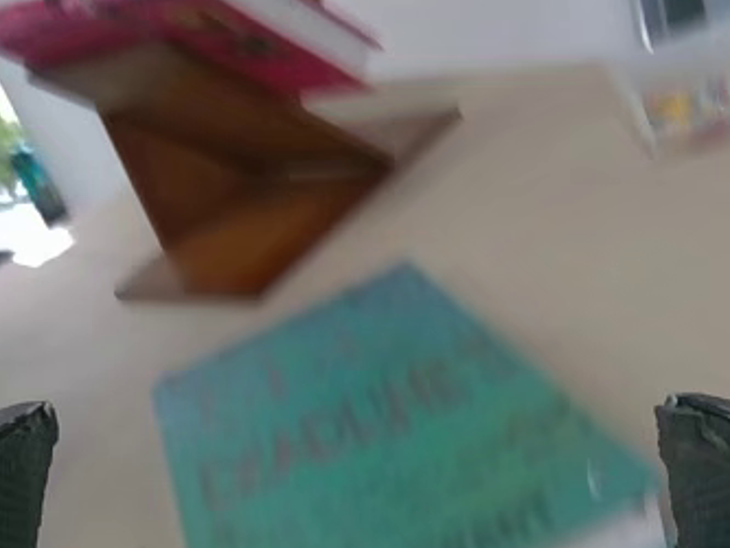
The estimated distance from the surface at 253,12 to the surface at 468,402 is 24.1 cm.
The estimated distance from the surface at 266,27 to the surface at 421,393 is 22.5 cm.
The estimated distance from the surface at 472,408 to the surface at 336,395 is 7.4 cm.
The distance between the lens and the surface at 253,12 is 46.9 cm.
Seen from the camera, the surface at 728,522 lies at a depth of 8.9 cm.
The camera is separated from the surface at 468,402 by 37.5 cm.
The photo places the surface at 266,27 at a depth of 48.4 cm.
